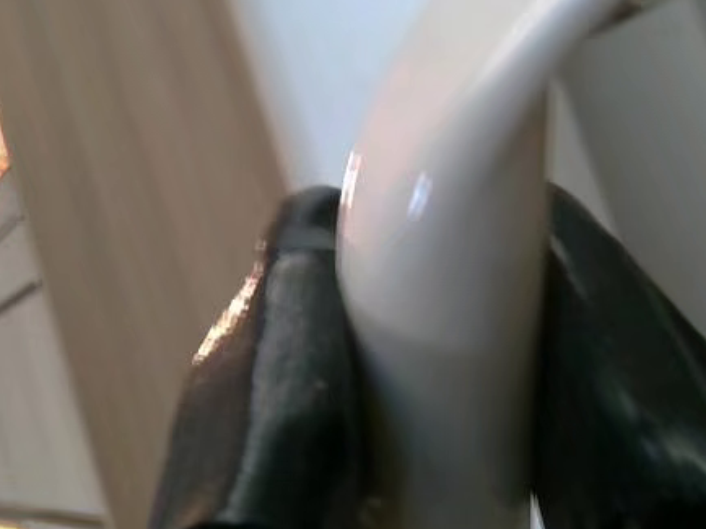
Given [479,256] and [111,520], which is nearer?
[479,256]

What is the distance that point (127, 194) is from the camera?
922mm

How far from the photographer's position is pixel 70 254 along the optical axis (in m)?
0.856

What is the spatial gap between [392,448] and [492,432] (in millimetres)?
10

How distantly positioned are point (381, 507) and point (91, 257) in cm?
87.9

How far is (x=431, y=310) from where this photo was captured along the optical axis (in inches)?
2.42

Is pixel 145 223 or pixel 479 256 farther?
pixel 145 223

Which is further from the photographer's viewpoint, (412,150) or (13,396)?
(13,396)

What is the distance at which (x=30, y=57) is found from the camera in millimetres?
872

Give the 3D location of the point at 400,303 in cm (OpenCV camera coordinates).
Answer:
(0.5, 0.4, 6.2)

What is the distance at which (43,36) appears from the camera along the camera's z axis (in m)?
0.891

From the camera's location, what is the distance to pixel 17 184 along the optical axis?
82.7 cm

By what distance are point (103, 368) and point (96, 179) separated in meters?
0.262

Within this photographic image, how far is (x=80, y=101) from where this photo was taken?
904mm

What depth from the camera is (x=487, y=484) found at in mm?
71

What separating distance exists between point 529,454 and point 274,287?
3.3cm

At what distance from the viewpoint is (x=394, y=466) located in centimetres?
6.9

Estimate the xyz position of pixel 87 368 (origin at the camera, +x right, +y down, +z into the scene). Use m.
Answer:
(-0.348, 0.135, 0.846)

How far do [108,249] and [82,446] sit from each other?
0.259m

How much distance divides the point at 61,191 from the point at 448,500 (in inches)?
35.44

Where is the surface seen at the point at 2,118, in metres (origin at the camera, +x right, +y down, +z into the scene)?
(-0.468, -0.196, 0.833)
